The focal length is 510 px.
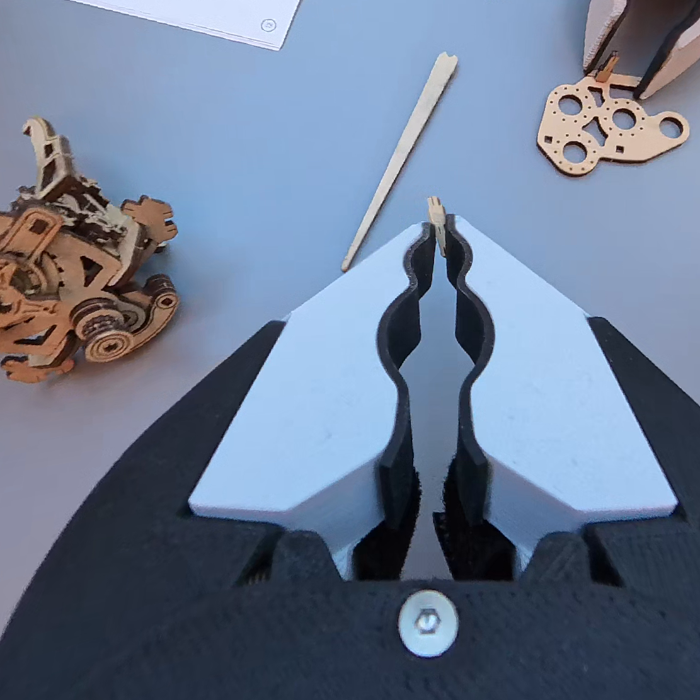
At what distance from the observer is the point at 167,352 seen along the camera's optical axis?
0.654 ft

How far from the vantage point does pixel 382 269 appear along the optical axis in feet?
0.359

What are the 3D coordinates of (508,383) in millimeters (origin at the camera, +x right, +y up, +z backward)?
(26, -5, -80)

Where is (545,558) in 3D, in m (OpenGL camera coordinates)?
(0.023, -0.024, -0.060)

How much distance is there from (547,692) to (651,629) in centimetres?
1.2

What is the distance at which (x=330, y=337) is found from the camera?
0.313 feet

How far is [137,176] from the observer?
8.29 inches

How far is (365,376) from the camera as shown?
8.7cm

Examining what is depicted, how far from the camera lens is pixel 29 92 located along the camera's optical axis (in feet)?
0.729

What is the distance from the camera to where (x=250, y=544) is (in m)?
0.069

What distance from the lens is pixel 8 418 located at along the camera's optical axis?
0.669ft

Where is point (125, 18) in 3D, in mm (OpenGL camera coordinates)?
(-94, 145, -222)

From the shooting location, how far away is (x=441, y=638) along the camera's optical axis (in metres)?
0.056
